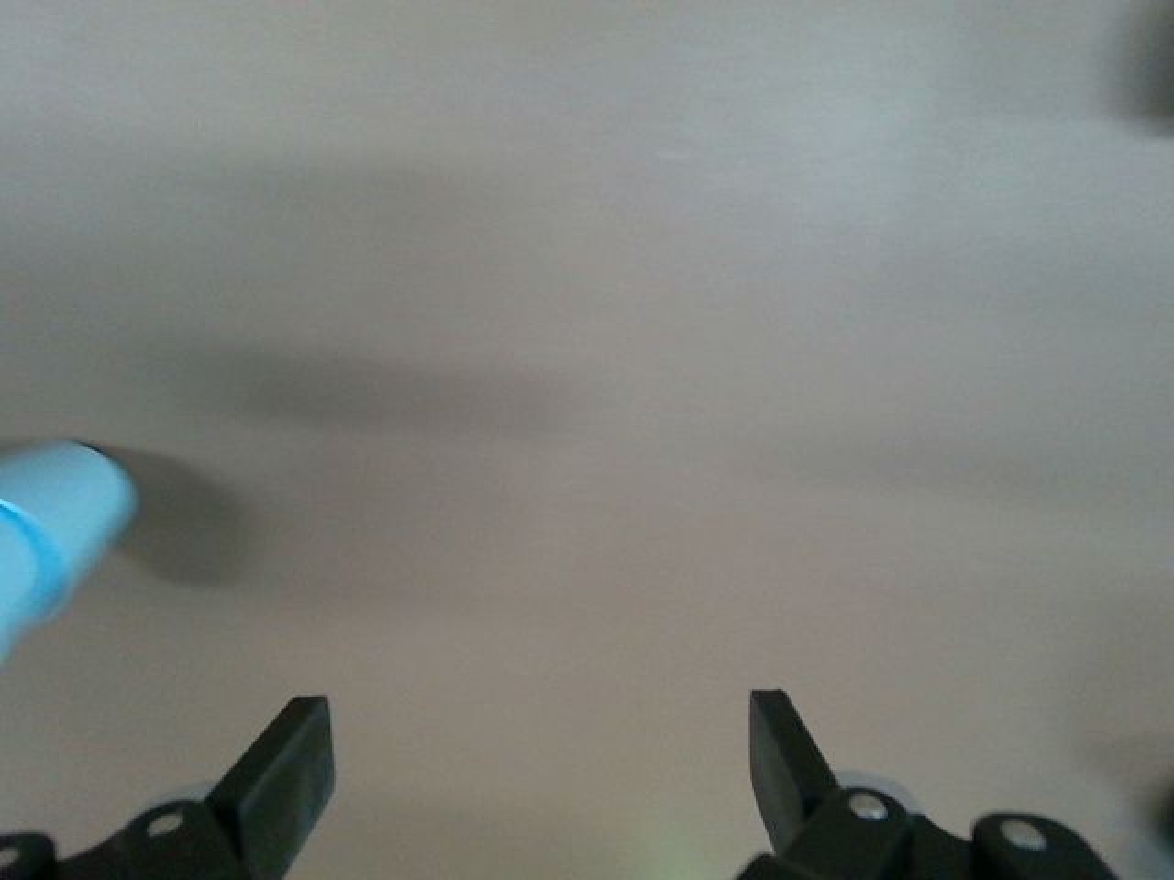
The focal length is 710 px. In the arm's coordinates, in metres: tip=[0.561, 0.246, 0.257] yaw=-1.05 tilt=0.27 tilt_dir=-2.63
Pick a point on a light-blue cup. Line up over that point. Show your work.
Light-blue cup: at (66, 499)
Going straight down, the gripper lands at: (567, 379)
Offset right in the picture ≈ -0.264 m
Offset up in the picture ≈ -0.046 m
Picture right, in the arm's axes = (cos(yaw), sin(yaw)) = (cos(-1.05), sin(-1.05)) = (0.498, -0.867)
Picture up, in the arm's axes = (-sin(yaw), cos(yaw)) = (0.867, 0.498)
Move = offset right * picture right + offset up * picture up = -0.264 * (0.498, -0.867) + (-0.046) * (0.867, 0.498) = (-0.171, 0.206) m
Goal = tip + move = (0.561, 0.246) + (-0.171, 0.206) = (0.390, 0.452) m
Distance to move = sqrt((-0.171)^2 + 0.206^2) = 0.268 m
Lined up to begin with (within 0.02 m)? 0.268 >= 0.02, so no
